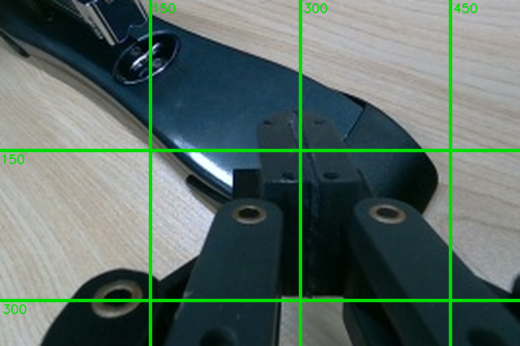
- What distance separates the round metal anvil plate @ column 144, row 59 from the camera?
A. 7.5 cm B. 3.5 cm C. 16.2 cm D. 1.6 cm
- C.
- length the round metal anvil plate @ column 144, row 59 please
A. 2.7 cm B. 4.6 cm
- A.
